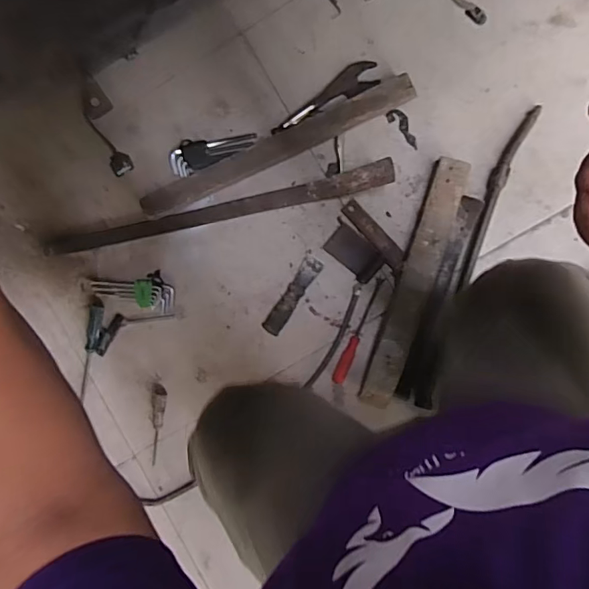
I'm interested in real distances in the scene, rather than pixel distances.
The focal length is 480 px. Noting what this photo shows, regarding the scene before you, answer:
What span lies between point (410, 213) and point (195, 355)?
1.591 ft

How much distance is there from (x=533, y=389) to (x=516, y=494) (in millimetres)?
253

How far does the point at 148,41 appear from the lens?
892 mm

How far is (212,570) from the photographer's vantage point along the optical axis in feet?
2.989

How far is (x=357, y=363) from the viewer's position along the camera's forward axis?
34.87 inches

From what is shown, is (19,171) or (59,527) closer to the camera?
(59,527)

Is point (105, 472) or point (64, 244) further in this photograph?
point (64, 244)

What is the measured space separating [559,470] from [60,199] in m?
0.916

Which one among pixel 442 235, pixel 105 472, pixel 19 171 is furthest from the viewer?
pixel 19 171

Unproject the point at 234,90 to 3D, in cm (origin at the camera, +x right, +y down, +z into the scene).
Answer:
(-11.4, -38.8, 91.0)

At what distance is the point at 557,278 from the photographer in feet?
1.689

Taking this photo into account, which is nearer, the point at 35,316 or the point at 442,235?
the point at 442,235

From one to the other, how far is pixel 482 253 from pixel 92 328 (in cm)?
74.0

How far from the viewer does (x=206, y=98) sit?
91.0 centimetres

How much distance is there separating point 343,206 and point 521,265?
1.354 feet

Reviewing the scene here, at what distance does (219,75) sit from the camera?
0.909m

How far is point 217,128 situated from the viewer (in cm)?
91.0

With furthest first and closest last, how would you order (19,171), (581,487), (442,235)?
1. (19,171)
2. (442,235)
3. (581,487)

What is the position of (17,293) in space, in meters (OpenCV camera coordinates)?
(-0.530, -0.002, 0.913)

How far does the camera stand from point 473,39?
86.5 centimetres

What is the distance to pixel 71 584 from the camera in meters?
0.271

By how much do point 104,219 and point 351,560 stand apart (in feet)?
2.669

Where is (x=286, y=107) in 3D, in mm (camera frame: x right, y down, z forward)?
(-15, -353, 903)
